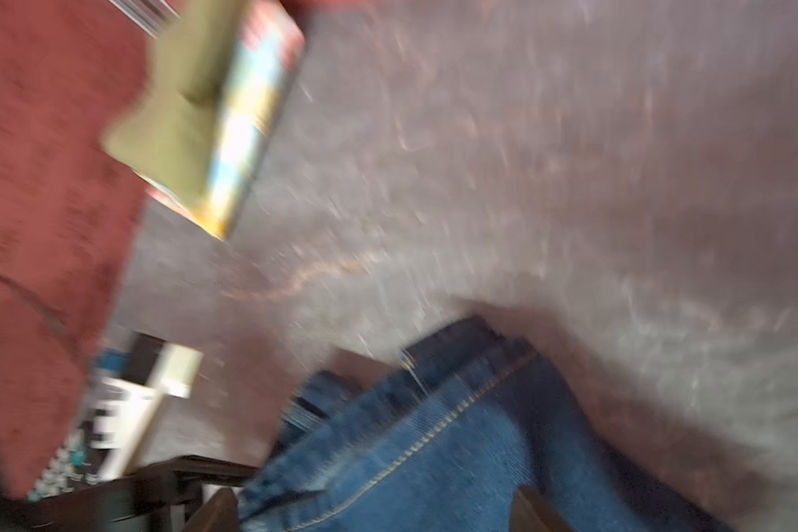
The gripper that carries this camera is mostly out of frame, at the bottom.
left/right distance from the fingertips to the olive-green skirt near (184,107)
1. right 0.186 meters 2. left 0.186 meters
2.
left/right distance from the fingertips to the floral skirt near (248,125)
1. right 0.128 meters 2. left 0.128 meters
2.
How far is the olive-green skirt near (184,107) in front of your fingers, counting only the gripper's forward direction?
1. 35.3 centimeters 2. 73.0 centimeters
1.
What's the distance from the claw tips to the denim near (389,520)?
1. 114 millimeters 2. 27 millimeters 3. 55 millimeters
1.
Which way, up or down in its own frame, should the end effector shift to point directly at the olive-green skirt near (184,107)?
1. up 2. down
1.
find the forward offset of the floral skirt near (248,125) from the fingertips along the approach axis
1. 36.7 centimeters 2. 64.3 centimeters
1.
